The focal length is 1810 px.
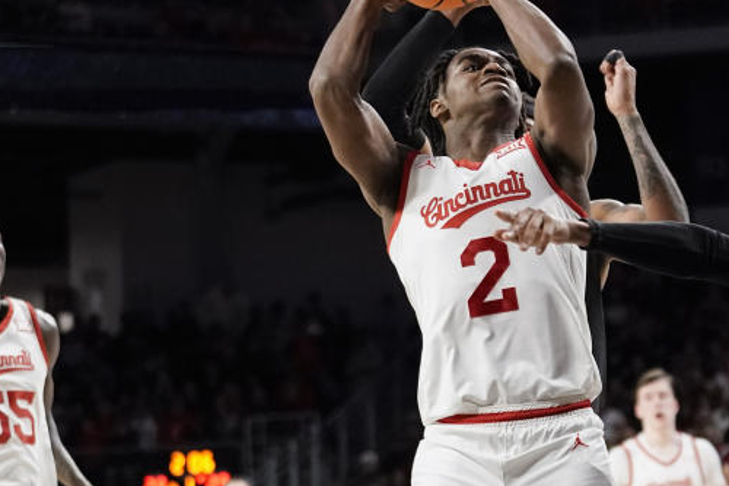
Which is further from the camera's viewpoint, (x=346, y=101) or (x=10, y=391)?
(x=10, y=391)

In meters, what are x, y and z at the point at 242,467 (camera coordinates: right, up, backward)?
(-1.55, -2.86, -23.19)

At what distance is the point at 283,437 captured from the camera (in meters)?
25.1

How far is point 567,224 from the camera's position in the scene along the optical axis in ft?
14.8

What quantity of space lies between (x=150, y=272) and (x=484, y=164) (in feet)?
80.8

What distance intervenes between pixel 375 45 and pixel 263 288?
6779 millimetres

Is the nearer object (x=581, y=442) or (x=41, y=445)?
(x=581, y=442)

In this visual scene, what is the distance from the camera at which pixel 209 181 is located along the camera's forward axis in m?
28.5

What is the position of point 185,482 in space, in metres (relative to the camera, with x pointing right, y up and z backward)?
(-2.12, -2.84, -21.61)

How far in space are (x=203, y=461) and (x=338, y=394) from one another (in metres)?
4.80

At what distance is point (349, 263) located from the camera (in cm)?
3091

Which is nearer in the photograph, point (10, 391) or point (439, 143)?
point (439, 143)

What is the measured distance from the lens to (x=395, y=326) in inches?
1126

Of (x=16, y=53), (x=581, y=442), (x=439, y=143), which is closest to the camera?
(x=581, y=442)

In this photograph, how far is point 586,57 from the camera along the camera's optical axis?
24764 mm

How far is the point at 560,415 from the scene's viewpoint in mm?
4976

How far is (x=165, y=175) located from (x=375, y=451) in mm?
7576

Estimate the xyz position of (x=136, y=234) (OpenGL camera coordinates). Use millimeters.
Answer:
(-3671, 135, -29587)

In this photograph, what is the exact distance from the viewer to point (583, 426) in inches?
196

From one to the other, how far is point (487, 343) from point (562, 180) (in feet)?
1.73

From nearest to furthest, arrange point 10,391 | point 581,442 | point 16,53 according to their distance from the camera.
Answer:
point 581,442, point 10,391, point 16,53

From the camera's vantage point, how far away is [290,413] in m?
25.2

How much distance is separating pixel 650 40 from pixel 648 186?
19.9 m
